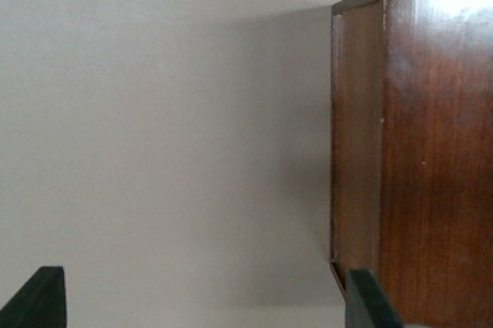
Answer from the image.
Input: I'm aiming for the box at (478, 170): left or right from here?
A. right
B. left
Output: A
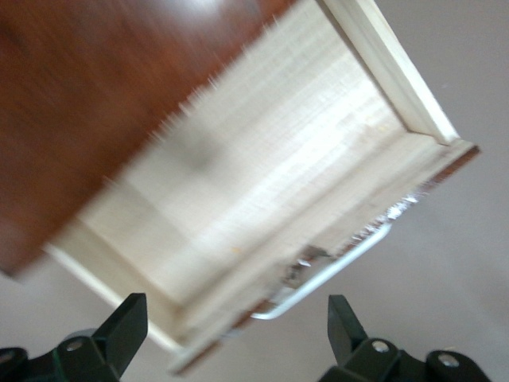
Input: I'm aiming for the drawer at (262, 183): left or right from here?
A. left
B. right
Output: B
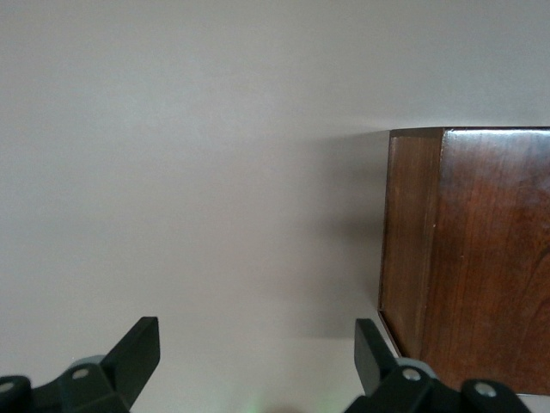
Input: I'm aiming for the box at (463, 259): left or right from here?
A. right
B. left
Output: A
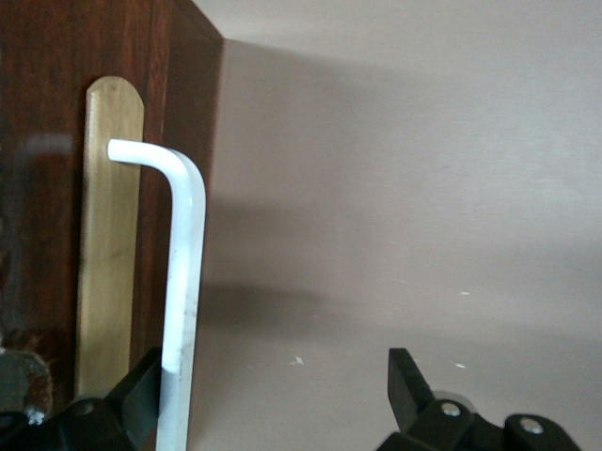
Input: I'm aiming for the white handle at (183, 291): left or right from here?
A. left
B. right
Output: A
